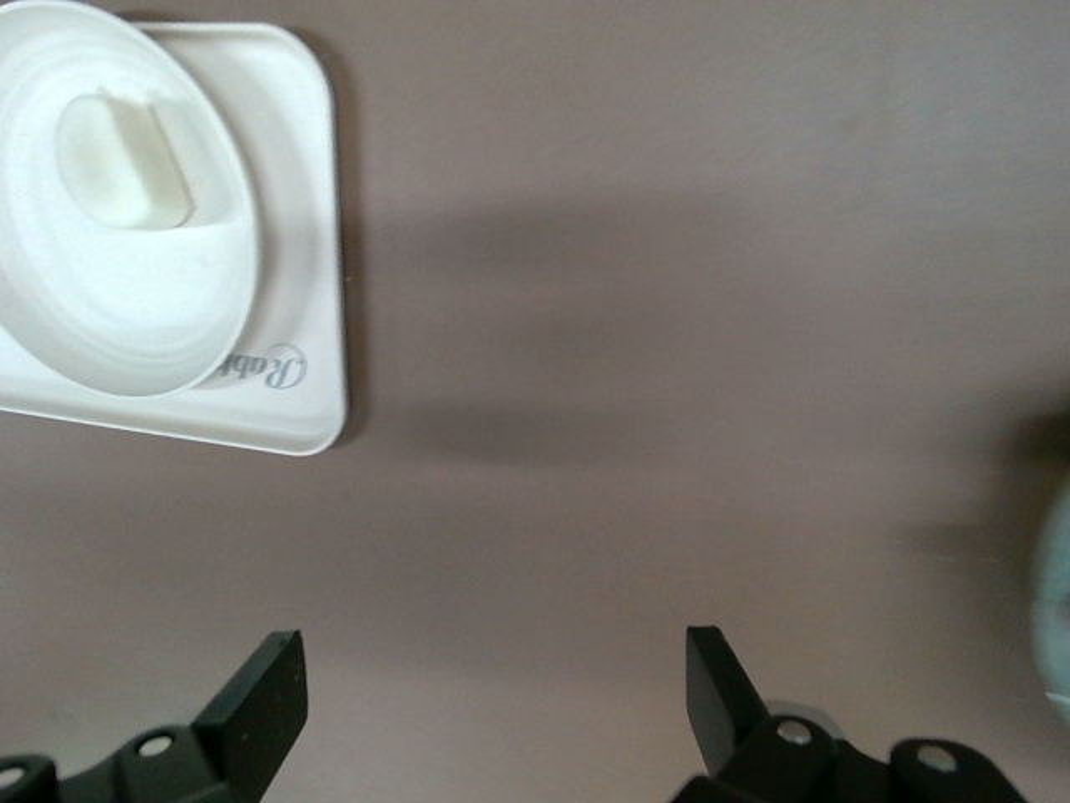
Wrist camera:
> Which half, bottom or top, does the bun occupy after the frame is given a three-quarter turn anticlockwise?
top
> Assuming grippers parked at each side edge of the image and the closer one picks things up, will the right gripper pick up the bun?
no
